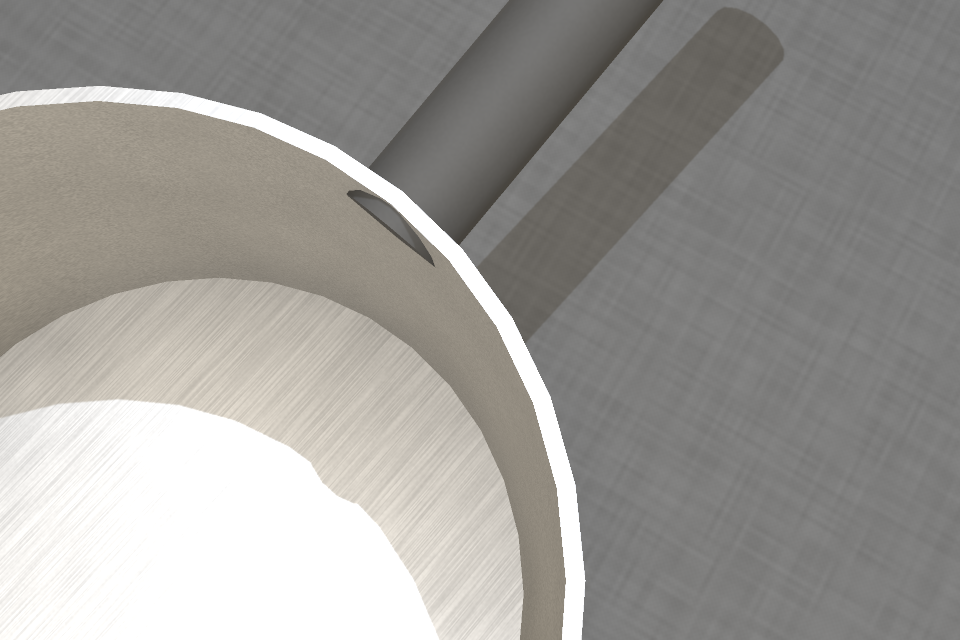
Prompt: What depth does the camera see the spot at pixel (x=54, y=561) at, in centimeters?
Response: It's roughly 24.9 cm from the lens.

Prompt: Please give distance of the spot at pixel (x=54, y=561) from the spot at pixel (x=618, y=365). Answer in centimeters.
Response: Estimated: 14.8 cm.

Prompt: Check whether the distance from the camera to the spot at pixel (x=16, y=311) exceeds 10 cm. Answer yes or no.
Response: Yes

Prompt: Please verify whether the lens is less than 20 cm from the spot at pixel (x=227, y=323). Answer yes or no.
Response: No

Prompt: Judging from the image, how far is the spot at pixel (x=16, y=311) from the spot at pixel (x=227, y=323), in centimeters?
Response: Best guess: 5.0 cm.

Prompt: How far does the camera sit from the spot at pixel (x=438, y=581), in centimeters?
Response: Roughly 24.8 cm.

